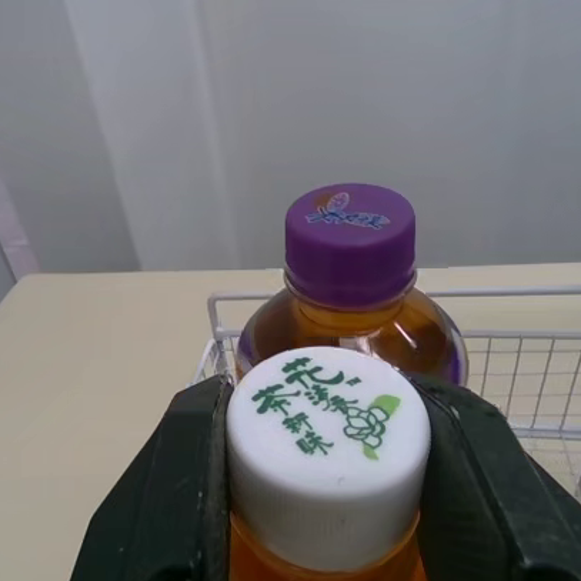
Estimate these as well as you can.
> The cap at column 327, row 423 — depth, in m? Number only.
0.081
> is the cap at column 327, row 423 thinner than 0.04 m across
Yes.
